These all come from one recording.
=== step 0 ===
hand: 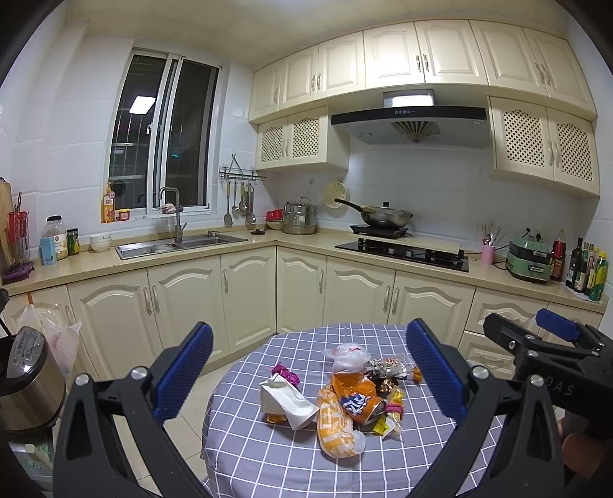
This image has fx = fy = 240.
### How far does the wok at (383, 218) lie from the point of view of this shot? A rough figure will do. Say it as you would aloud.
one hundred thirty-one centimetres

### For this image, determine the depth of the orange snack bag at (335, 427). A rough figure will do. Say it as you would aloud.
twenty-seven centimetres

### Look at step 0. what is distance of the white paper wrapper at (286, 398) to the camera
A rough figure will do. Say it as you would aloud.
thirty centimetres

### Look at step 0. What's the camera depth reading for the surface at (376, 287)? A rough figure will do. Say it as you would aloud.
one hundred sixteen centimetres

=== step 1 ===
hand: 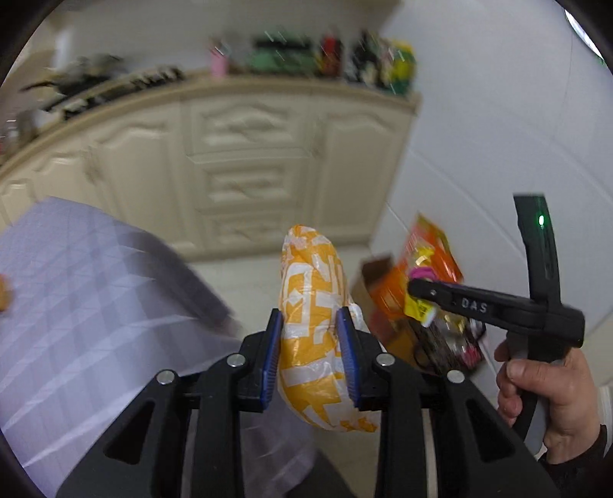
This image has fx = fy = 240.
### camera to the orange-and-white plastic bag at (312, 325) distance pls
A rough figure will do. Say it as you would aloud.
eleven centimetres

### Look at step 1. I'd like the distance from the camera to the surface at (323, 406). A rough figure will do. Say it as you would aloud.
nine centimetres

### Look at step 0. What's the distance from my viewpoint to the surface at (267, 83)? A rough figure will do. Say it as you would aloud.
one hundred fifty-nine centimetres

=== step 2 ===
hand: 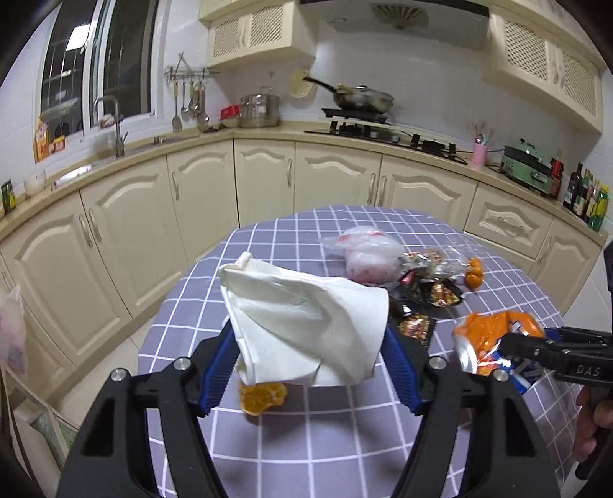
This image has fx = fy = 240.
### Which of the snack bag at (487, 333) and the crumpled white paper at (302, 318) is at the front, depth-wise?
the crumpled white paper

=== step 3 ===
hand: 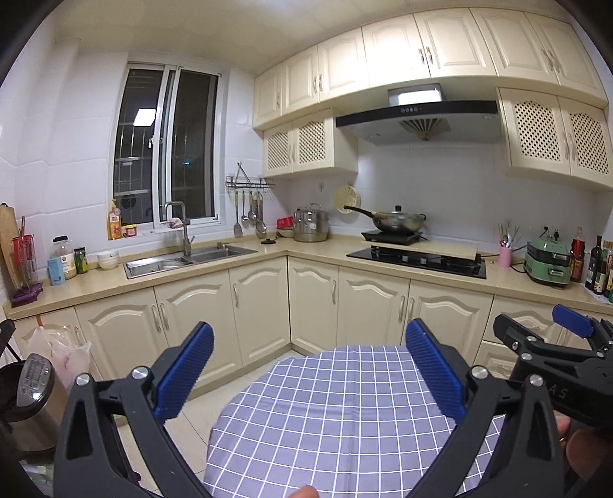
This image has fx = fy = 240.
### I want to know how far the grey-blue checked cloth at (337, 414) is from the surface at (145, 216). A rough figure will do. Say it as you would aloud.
one hundred seventy centimetres

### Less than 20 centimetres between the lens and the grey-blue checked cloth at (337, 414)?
no

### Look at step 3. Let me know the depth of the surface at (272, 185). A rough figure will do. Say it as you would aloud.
two hundred five centimetres

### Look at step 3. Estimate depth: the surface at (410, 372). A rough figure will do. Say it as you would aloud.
forty-seven centimetres

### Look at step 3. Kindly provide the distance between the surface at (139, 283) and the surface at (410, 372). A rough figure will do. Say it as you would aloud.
one hundred eight centimetres

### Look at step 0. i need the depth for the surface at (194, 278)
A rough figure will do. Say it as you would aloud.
one hundred twelve centimetres

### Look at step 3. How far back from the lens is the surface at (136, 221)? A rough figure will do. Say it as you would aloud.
one hundred thirty-five centimetres

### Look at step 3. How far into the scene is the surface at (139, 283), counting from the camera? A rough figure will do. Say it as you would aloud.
eighty-six centimetres

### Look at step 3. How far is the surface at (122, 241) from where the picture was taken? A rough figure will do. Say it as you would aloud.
one hundred nineteen centimetres

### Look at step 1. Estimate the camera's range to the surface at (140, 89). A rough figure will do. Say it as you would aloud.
fifty-eight centimetres

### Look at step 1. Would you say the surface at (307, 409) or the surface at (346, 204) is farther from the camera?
the surface at (346, 204)

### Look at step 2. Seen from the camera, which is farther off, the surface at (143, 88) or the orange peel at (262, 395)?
the surface at (143, 88)

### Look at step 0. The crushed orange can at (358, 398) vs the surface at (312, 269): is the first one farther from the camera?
no

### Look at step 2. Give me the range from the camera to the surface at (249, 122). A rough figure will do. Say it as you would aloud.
one hundred thirty-six centimetres

